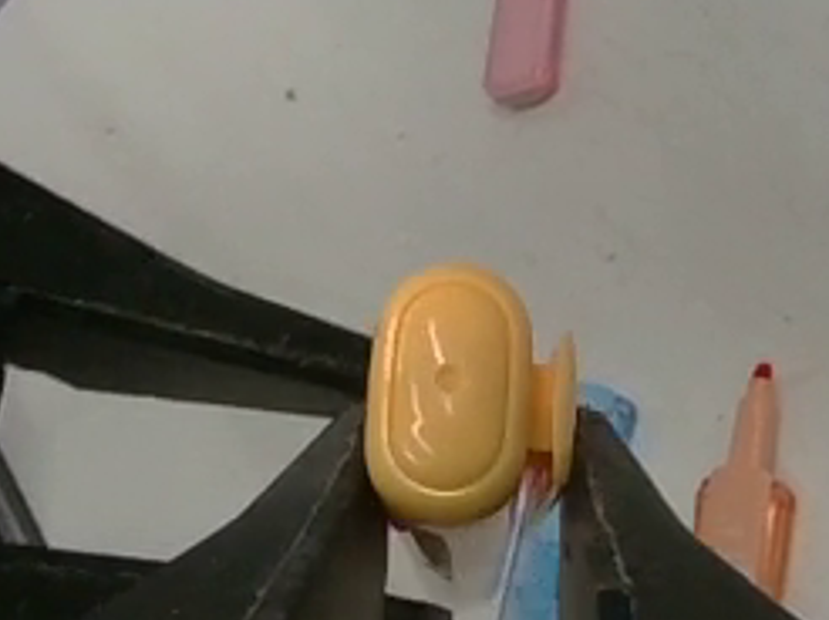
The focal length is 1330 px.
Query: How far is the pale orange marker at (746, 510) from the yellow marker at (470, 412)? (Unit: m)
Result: 0.257
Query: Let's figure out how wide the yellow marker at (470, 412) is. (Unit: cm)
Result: 1.9
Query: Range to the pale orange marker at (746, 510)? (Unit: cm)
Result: 35.9
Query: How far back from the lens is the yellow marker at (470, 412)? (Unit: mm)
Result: 115
